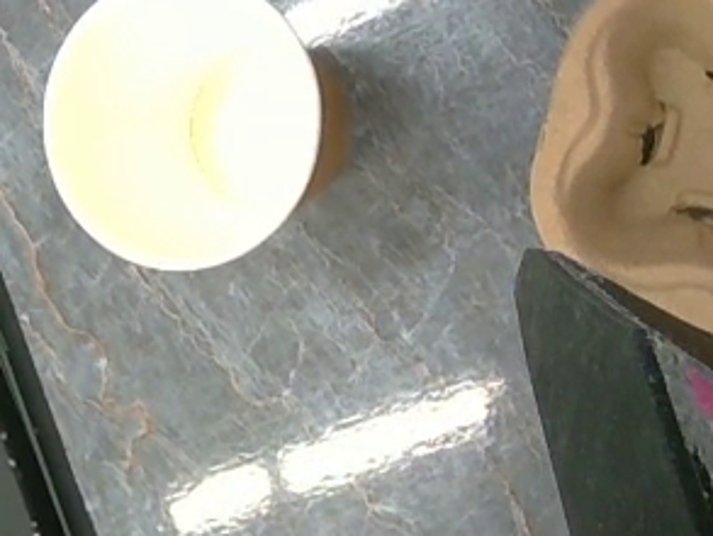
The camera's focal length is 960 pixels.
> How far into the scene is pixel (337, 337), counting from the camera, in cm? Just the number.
37
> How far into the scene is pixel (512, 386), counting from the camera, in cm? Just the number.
35
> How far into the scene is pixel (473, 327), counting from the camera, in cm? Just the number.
35
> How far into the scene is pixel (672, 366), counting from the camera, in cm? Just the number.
10
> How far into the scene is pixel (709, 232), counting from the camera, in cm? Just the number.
31
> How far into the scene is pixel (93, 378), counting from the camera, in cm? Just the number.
39
